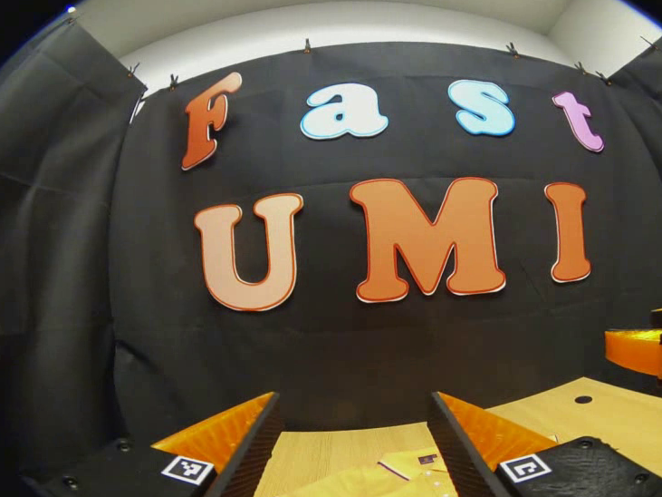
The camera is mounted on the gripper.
[INFO] distance camera to the surface at (133, 428) (cm): 50.5
[INFO] depth of the surface at (292, 324) (cm): 67.4
[INFO] farther one between the surface at (589, 280) and the surface at (410, 58): surface at (410, 58)
[INFO] the surface at (341, 319) depth (from camera) (cm): 66.7
